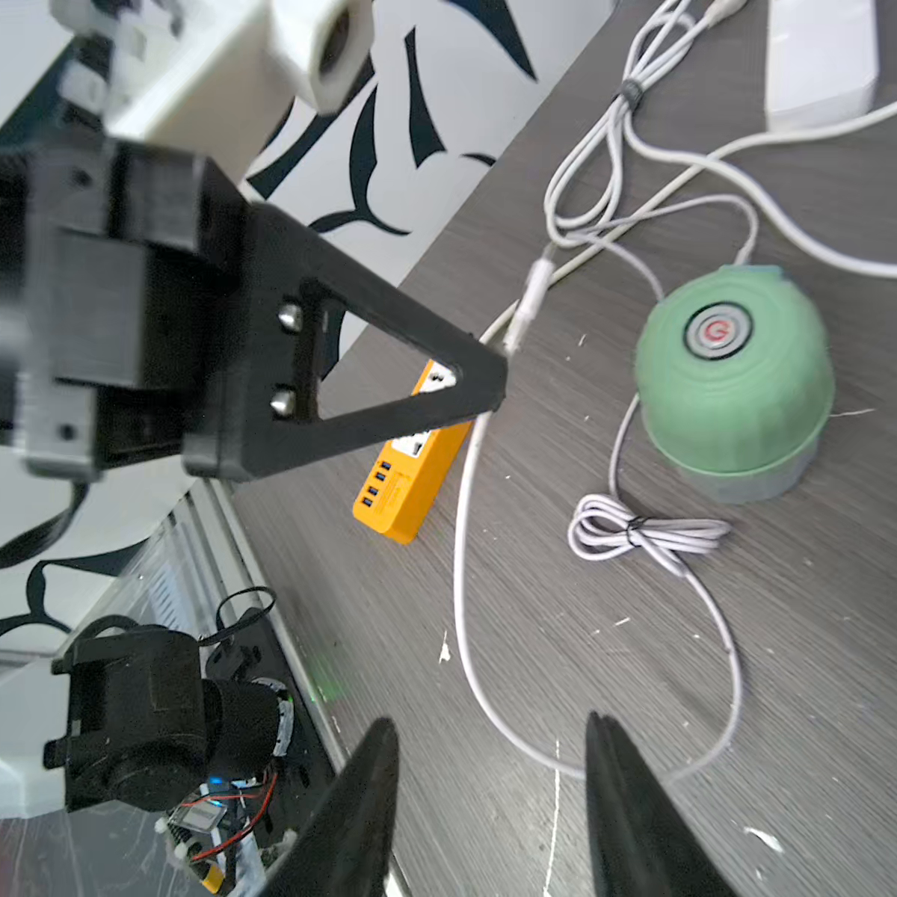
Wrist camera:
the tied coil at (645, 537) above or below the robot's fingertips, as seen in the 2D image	Above.
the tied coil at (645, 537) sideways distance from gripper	3.3 inches right.
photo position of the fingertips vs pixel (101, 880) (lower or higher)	Higher.
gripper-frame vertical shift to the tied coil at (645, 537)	3.4 inches down.
